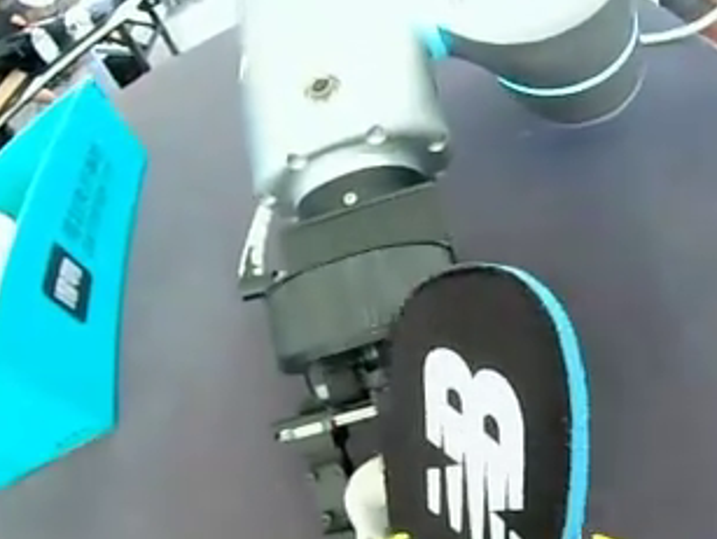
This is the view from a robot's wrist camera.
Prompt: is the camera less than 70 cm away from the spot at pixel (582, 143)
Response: Yes.

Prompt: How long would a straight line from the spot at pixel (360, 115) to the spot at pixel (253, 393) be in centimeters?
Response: About 20.7 cm.

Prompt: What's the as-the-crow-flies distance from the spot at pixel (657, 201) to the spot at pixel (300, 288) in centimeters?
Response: About 26.9 cm.

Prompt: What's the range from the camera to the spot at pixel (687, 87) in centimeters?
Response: About 36.2 cm.

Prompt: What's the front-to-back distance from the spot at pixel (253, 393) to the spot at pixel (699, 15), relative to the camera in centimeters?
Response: About 56.7 cm.

